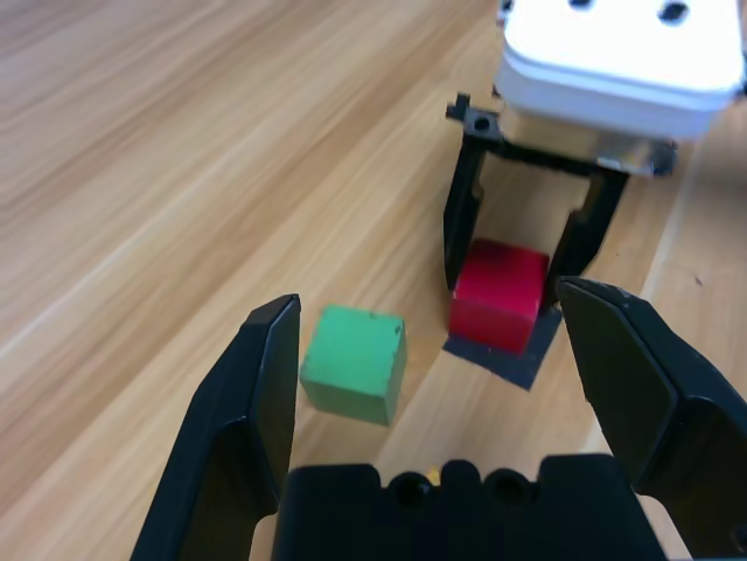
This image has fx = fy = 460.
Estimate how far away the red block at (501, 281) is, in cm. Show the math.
True size ≈ 5.2 cm
Edge pixels: (483, 343), (512, 246)
Size in pixels = √((512 - 483)² + (343 - 246)²) = 101 px
Distance = focal length · true size / size in pixels = 460 · 5.2 / 101 = 23.7 cm
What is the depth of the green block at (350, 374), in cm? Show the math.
True size ≈ 5.2 cm
Edge pixels: (342, 414), (365, 311)
Size in pixels = √((365 - 342)² + (414 - 311)²) = 106 px
Distance = focal length · true size / size in pixels = 460 · 5.2 / 106 = 22.6 cm
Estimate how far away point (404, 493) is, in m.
0.06
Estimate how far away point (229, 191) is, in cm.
33.6
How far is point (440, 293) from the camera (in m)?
0.27
